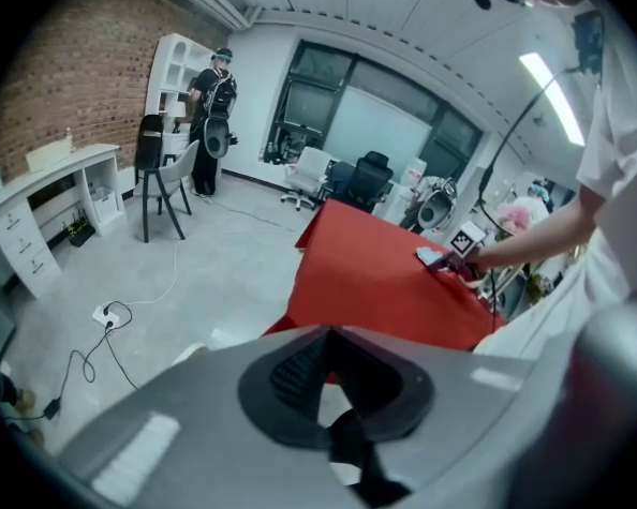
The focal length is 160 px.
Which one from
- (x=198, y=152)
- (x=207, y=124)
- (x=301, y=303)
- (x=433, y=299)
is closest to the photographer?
(x=301, y=303)

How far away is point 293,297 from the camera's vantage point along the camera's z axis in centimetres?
26.2

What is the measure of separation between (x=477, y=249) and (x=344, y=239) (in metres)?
0.381

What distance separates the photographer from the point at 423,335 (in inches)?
10.66

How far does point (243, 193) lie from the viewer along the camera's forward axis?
2.197m

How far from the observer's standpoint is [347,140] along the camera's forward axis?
2.370 meters

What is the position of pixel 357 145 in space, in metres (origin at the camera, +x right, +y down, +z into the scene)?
(0.657, -1.876, 2.390)

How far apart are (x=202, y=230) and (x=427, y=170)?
3576mm

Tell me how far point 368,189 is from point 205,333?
2224 mm

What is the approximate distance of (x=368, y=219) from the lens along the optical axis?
0.670m

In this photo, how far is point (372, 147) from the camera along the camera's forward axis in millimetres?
2375

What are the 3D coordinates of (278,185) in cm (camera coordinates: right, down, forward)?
(-71.0, -119.2, 265.4)

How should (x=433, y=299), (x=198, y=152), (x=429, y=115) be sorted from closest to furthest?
(x=433, y=299) < (x=198, y=152) < (x=429, y=115)

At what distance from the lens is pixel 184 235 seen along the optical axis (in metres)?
1.246

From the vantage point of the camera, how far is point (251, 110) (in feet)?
6.271

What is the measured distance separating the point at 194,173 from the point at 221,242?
1.136 m

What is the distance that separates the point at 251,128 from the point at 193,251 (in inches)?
86.24

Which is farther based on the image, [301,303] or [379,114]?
[379,114]

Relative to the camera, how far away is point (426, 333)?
276 millimetres

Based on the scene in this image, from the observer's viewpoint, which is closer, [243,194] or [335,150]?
[243,194]

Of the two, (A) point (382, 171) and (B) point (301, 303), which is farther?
(A) point (382, 171)

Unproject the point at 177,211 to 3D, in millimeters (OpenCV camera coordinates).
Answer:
(-1540, -446, 1426)

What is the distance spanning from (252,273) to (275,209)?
3.846 feet
